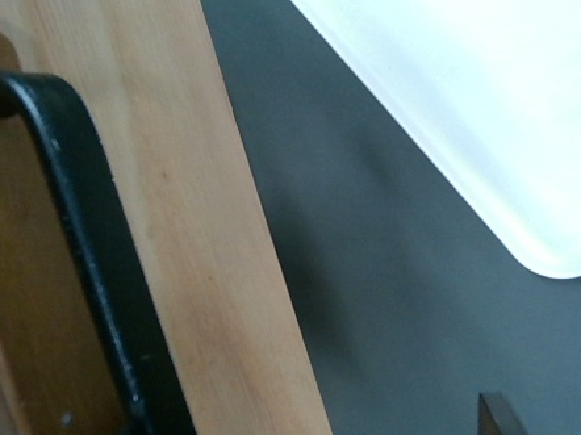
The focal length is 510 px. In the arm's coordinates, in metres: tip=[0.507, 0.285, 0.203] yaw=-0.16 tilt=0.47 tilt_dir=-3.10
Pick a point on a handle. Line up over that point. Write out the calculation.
Handle: at (53, 109)
Where the gripper would land: (487, 238)
Gap right in the picture ≈ -0.037 m
Gap up in the picture ≈ 0.088 m
Picture right, in the arm's axes = (cos(yaw), sin(yaw)) = (cos(-0.16), sin(-0.16)) = (0.987, -0.159)
Picture up, in the arm's axes = (-sin(yaw), cos(yaw)) = (0.159, 0.987)
Move = gap right × picture right + gap up × picture up = -0.037 × (0.987, -0.159) + 0.088 × (0.159, 0.987) = (-0.023, 0.093) m
Target = tip + move = (0.507, 0.285) + (-0.023, 0.093) = (0.484, 0.378) m
Distance to move = √((-0.023)² + 0.093²) = 0.096 m
Lined up already (within 0.02 m)? 0.096 ≥ 0.02, so no
